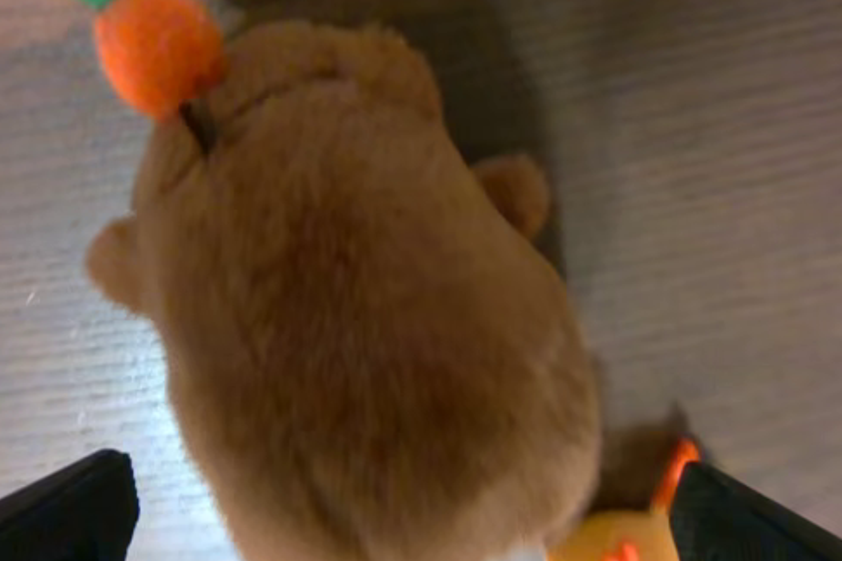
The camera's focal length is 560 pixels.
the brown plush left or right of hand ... Left
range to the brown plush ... 4 in
